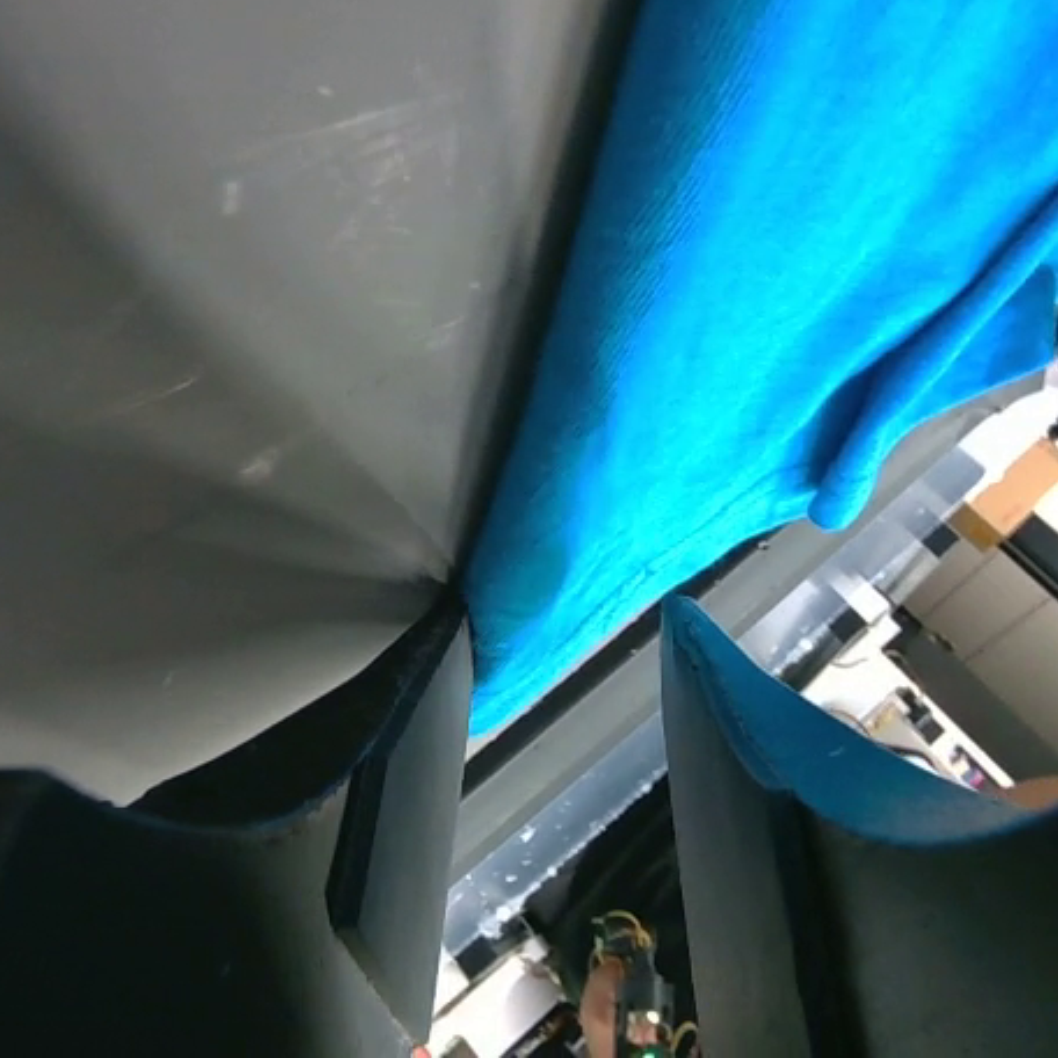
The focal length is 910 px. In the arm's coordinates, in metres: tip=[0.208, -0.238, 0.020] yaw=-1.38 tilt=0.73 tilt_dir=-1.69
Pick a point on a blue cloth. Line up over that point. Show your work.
Blue cloth: pixel (871, 154)
Going straight down, the gripper lands at: (546, 603)
Offset right in the picture ~ 0.062 m
Offset up in the picture ~ 0.055 m
Picture right, in the arm's axes = (cos(yaw), sin(yaw)) = (cos(-1.38), sin(-1.38)) = (0.190, -0.982)
Picture up, in the arm's axes = (-sin(yaw), cos(yaw)) = (0.982, 0.190)
Move = offset right * picture right + offset up * picture up = 0.062 * (0.190, -0.982) + 0.055 * (0.982, 0.190) = (0.066, -0.050) m
New position = tip + move = (0.208, -0.238) + (0.066, -0.050) = (0.274, -0.288) m
Distance to move = sqrt(0.066**2 + (-0.050)**2) = 0.083 m
Lined up before moving (within 0.02 m)? 0.083 >= 0.02, so no
